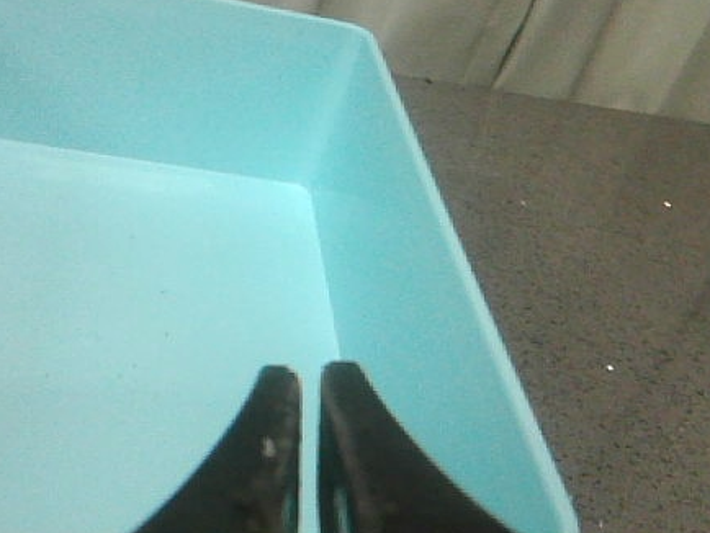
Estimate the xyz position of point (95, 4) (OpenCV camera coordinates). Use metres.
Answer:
(-0.130, -0.132, 0.395)

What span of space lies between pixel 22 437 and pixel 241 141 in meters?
0.22

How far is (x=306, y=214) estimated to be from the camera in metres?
0.46

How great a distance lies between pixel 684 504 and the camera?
364 millimetres

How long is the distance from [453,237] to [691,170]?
461 mm

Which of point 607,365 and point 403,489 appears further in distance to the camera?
point 607,365

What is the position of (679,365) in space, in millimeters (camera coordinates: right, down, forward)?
(173, 52, 447)

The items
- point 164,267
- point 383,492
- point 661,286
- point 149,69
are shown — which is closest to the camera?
point 383,492

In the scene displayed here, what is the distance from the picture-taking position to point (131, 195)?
1.400 feet

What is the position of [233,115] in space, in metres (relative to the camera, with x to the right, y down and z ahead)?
(-0.068, -0.084, 0.443)

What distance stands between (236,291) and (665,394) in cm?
22.2

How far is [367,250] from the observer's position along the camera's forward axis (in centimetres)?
35.7

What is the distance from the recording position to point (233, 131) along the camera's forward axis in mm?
449

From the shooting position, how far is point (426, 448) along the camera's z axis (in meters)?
0.27

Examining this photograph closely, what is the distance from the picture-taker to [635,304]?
1.590ft

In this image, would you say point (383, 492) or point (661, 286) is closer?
point (383, 492)

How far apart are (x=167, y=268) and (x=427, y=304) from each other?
15.8 cm

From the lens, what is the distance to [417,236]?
302mm

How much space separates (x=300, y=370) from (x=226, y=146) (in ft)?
0.52

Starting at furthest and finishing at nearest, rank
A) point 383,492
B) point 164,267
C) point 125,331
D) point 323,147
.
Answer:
point 323,147, point 164,267, point 125,331, point 383,492

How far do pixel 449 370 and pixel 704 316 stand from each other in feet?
0.96

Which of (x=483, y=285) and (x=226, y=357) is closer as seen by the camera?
(x=226, y=357)

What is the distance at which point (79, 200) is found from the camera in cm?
41.3
